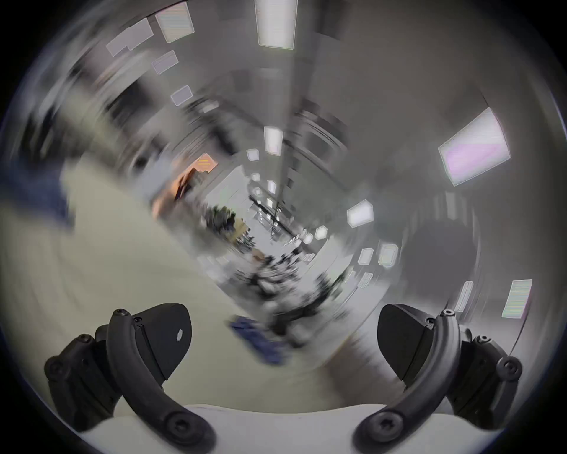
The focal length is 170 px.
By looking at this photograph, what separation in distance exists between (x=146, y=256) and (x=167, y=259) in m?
0.156

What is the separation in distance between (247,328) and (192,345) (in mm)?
430

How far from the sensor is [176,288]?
54.0 centimetres

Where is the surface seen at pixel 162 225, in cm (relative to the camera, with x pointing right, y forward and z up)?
(-78.8, 92.0, 1.4)

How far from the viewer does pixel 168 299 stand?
1.453 feet

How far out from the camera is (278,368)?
68.4cm

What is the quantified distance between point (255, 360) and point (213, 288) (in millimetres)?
488

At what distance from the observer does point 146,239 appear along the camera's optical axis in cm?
58.7

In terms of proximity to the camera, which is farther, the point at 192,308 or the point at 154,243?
the point at 154,243

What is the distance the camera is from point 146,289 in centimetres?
37.3

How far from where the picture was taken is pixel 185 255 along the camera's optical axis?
90.6 centimetres

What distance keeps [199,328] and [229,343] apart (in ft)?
0.510

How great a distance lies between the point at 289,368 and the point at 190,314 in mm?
709

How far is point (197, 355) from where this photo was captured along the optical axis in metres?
0.345

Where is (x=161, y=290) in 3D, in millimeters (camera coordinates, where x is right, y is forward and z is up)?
(-406, 438, -211)

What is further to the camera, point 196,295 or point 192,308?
point 196,295

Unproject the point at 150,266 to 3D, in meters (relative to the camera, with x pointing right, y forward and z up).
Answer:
(-0.488, 0.482, -0.142)

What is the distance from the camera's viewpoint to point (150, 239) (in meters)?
0.628

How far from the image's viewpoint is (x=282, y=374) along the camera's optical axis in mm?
655

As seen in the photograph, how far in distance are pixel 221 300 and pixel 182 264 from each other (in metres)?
0.300
